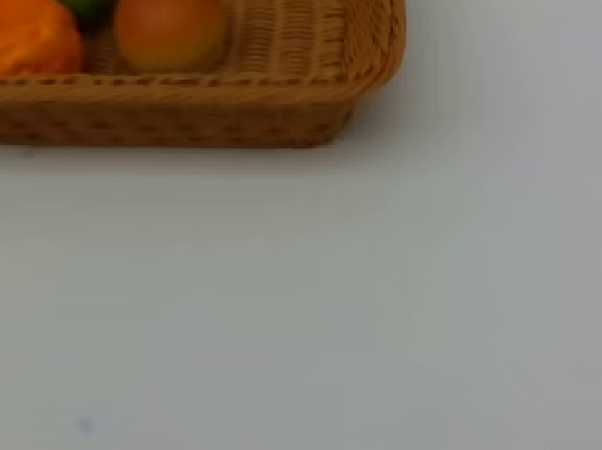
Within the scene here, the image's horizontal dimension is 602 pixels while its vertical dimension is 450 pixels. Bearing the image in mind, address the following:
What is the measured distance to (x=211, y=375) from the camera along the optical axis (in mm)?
448

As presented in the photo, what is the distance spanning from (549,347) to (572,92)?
0.19 metres

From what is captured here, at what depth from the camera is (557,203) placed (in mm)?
515

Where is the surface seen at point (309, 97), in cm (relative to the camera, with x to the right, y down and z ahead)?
(0.4, -6.4, 48.4)

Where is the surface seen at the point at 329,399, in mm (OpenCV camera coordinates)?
(13, 78, 437)

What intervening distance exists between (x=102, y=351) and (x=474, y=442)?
6.96 inches

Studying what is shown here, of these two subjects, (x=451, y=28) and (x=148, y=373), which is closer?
(x=148, y=373)

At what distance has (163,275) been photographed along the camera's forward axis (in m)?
0.49

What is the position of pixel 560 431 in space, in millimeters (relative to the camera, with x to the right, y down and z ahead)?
(110, 88, 422)

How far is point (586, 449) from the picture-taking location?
1.363 ft

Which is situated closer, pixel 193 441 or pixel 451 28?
pixel 193 441

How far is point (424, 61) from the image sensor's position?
0.60 metres

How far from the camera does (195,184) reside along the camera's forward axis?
538mm

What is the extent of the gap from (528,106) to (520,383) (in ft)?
0.63

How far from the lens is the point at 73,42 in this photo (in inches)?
21.31

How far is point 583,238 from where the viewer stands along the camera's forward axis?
49.6 centimetres

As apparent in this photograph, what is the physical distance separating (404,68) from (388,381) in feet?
0.76

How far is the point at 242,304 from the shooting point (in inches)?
18.78

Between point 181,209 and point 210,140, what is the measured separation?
0.151ft
